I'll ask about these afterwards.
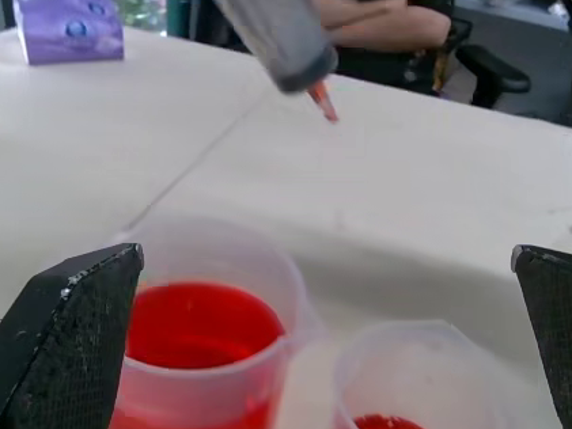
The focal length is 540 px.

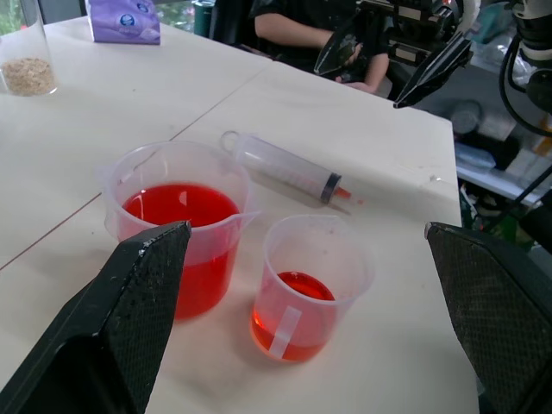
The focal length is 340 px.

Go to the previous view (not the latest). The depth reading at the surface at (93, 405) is 3.0 in.
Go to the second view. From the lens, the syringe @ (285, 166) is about 15.9 in away.
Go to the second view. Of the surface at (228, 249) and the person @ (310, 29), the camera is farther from the person @ (310, 29).
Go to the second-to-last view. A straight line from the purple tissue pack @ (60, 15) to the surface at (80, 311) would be 25.8 in long.
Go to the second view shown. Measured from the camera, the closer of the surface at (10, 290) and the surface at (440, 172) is the surface at (10, 290).
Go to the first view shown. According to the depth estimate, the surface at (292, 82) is 10.5 in from the camera.
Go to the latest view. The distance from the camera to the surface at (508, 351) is 2.6 in.
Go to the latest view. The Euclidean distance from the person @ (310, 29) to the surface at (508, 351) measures 45.1 in.
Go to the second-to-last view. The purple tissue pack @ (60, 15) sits 24.7 in from the camera.
